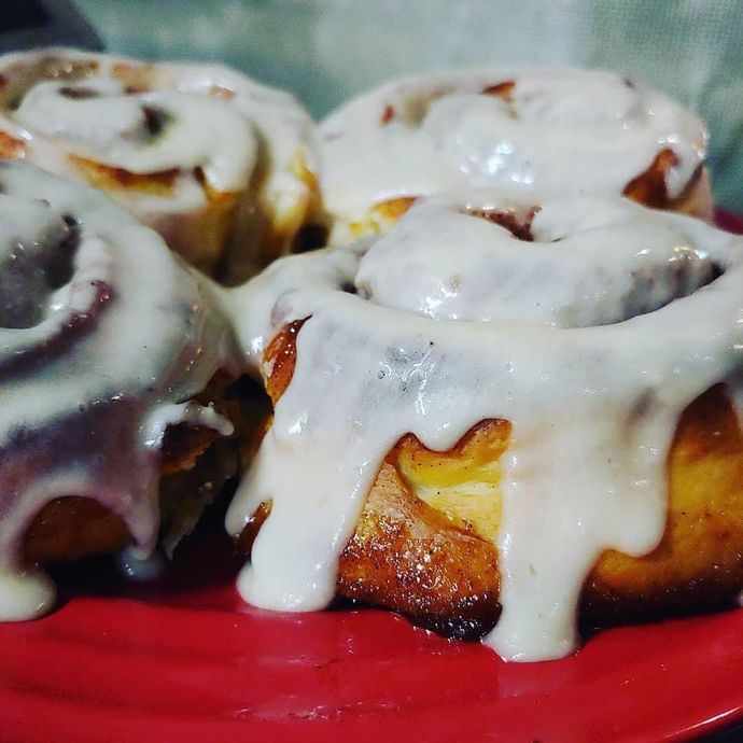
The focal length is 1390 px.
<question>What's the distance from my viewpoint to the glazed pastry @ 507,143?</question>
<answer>Roughly 29 cm from the viewpoint.</answer>
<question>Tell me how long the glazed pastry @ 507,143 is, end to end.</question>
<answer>Roughly 8 cm.</answer>
